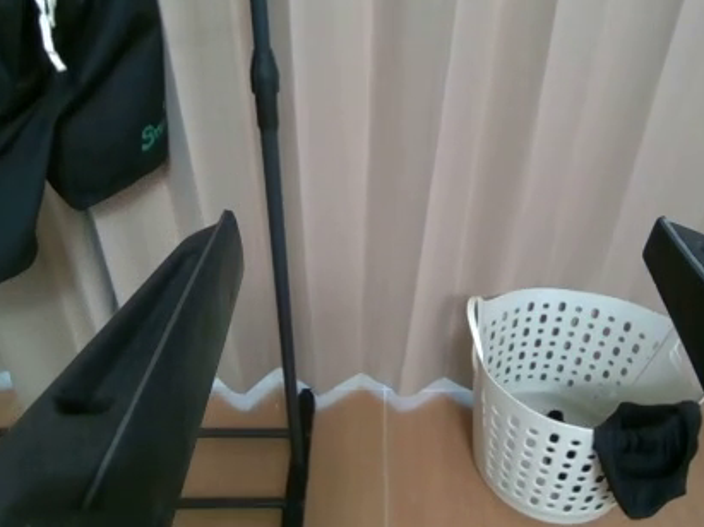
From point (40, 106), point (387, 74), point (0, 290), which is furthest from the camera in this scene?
point (0, 290)

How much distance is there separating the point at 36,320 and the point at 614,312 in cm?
122.5

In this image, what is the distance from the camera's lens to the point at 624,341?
114.4 centimetres

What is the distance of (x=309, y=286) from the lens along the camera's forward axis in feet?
3.665

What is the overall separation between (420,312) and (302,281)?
0.841 feet

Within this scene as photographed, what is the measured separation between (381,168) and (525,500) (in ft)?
2.279

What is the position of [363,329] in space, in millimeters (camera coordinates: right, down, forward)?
(27, 151, 1285)

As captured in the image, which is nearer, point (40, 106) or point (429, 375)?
point (40, 106)

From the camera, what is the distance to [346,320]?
124.4cm

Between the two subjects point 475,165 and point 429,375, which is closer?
point 475,165

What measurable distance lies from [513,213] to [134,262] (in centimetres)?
73.3

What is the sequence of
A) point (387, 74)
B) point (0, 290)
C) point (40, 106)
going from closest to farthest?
point (40, 106) → point (387, 74) → point (0, 290)

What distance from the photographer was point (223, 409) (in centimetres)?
132.1

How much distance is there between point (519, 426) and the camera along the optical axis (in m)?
0.928

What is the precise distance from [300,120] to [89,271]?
523mm

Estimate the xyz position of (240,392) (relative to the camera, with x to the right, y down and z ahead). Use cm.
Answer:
(-25.9, 30.2, 132.3)

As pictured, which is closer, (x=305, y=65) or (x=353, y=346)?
(x=305, y=65)

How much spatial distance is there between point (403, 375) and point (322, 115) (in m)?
0.634

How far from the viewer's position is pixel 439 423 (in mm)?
1287

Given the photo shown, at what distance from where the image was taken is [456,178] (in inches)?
39.00

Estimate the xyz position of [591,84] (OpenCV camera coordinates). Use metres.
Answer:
(0.389, -0.292, 0.867)

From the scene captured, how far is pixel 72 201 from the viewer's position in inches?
34.30

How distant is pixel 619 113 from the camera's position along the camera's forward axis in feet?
2.943
